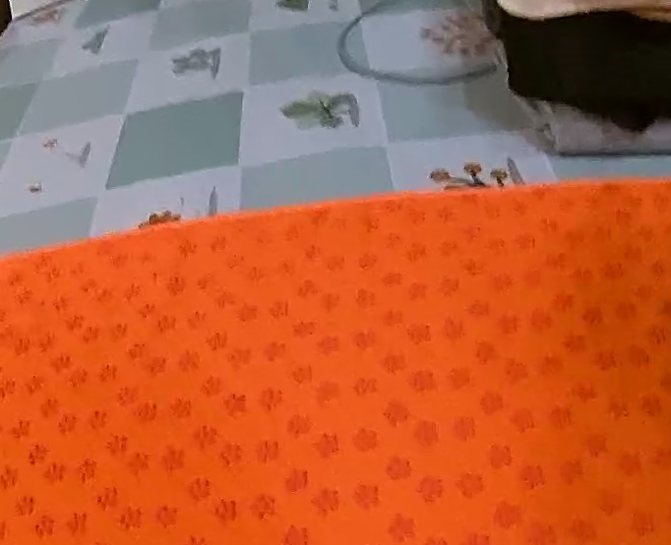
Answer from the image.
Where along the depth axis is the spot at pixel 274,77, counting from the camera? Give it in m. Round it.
~0.58 metres
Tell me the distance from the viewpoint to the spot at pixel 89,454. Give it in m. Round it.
~0.34 metres
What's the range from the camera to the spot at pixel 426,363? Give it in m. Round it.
~0.36 metres
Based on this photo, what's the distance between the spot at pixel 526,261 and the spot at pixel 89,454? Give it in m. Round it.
~0.25 metres
